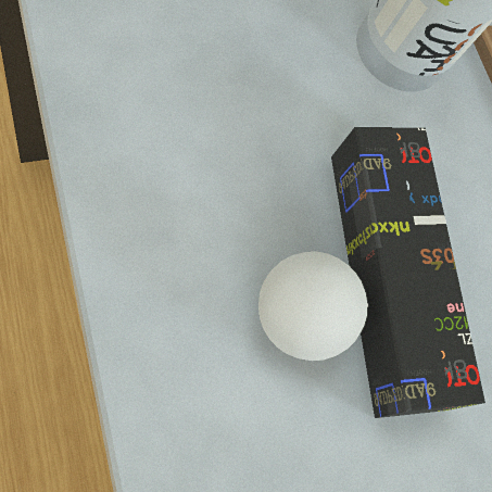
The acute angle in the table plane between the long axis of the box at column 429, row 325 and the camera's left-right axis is 83°.
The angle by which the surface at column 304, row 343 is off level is 63°.
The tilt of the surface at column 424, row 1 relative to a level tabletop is 90°.
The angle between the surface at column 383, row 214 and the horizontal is 0°.
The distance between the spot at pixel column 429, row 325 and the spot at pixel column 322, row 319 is 5 centimeters.
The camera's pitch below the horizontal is 67°.
